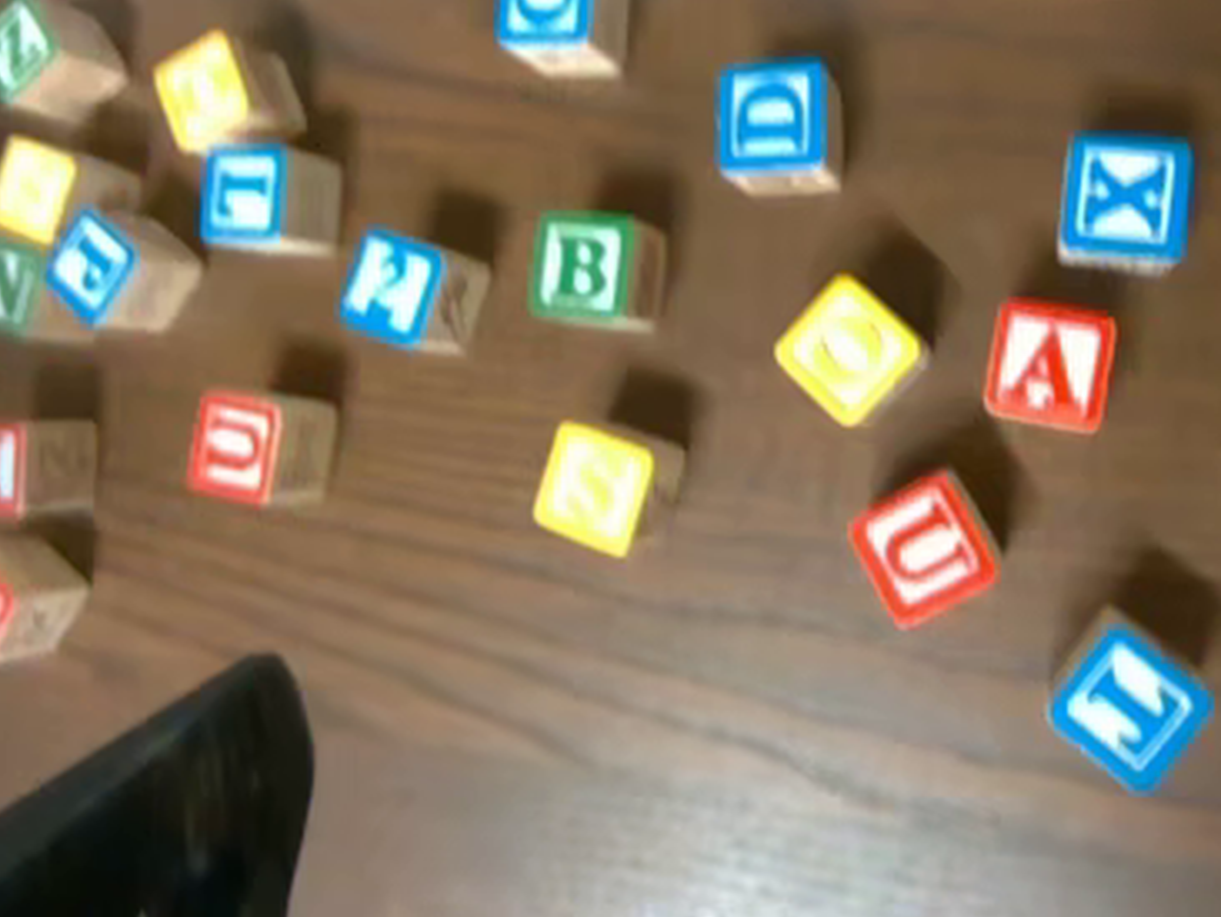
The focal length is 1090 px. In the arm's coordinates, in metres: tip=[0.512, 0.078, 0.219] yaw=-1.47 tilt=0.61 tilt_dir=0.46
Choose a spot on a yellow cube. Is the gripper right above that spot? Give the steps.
Yellow cube: at (849, 351)
Spot straight below the gripper: (958, 561)
Offset right in the image ≈ -0.029 m
Offset up in the image ≈ 0.055 m
Image right, in the arm's axes = (cos(yaw), sin(yaw)) = (cos(-1.47), sin(-1.47)) = (0.101, -0.995)
Image up, in the arm's axes = (-sin(yaw), cos(yaw)) = (0.995, 0.101)
Move = offset right × image right + offset up × image up = -0.029 × (0.101, -0.995) + 0.055 × (0.995, 0.101) = (0.052, 0.034) m
New position = tip + move = (0.512, 0.078) + (0.052, 0.034) = (0.564, 0.112) m
Length of the move = √(0.052² + 0.034²) = 0.062 m
Lined up (within 0.02 m)? 0.062 ≥ 0.02, so no
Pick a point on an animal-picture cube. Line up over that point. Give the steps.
Animal-picture cube: at (925, 545)
Spot straight below the gripper: (958, 561)
Offset right in the image ≈ -0.009 m
Offset up in the image ≈ 0.004 m
Image right, in the arm's axes = (cos(yaw), sin(yaw)) = (cos(-1.47), sin(-1.47)) = (0.101, -0.995)
Image up, in the arm's axes = (-sin(yaw), cos(yaw)) = (0.995, 0.101)
Move = offset right × image right + offset up × image up = -0.009 × (0.101, -0.995) + 0.004 × (0.995, 0.101) = (0.003, 0.009) m
New position = tip + move = (0.512, 0.078) + (0.003, 0.009) = (0.515, 0.087) m
Length of the move = √(0.003² + 0.009²) = 0.009 m
Lined up already (within 0.02 m)? 0.009 < 0.02, so yes
